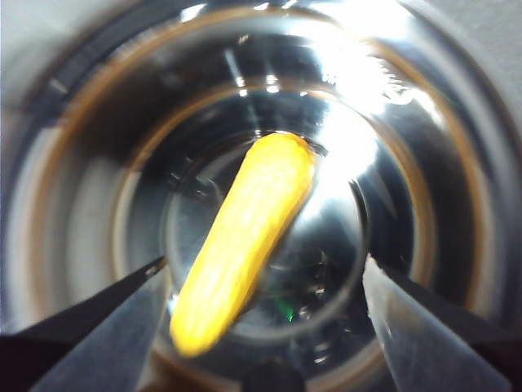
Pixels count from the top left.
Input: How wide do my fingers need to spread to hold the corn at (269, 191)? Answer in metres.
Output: 0.035 metres
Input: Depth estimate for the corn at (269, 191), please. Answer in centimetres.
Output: 19.4 centimetres
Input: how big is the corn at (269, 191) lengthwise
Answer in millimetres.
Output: 131 millimetres
